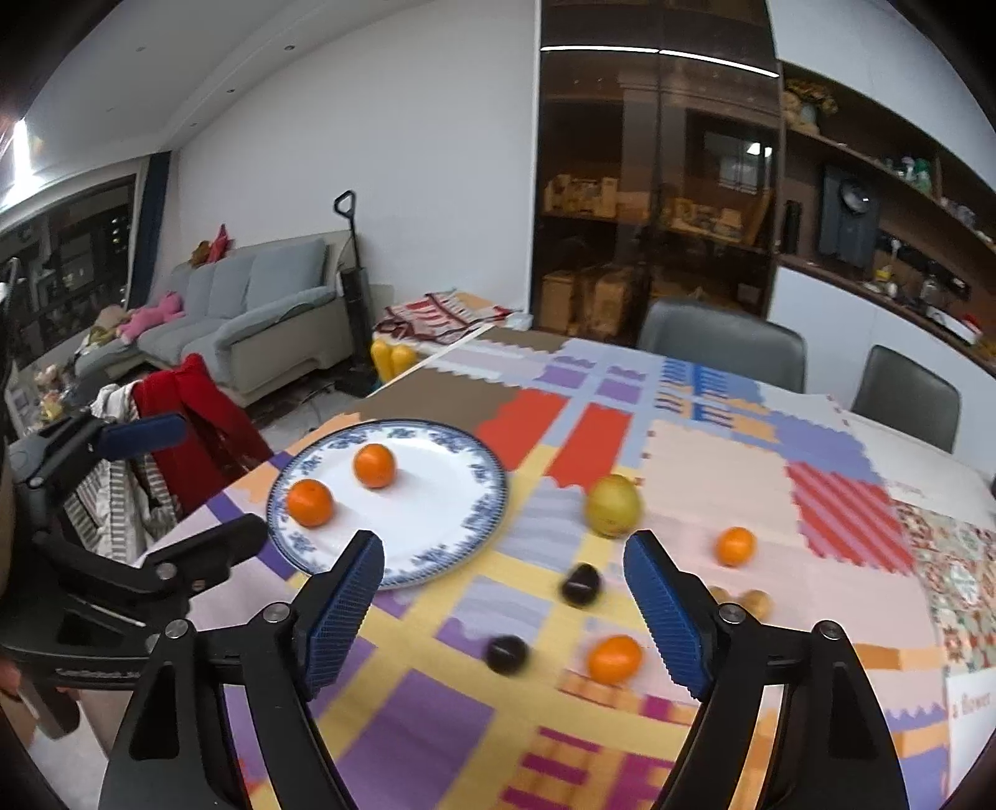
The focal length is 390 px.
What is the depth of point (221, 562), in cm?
9.3
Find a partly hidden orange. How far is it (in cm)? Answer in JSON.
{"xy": [614, 659], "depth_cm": 18.3}
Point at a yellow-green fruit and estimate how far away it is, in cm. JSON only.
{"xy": [614, 507], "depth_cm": 27.6}
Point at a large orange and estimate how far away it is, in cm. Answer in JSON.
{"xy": [734, 546], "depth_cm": 25.3}
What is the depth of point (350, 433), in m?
0.39
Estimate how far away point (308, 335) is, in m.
1.81
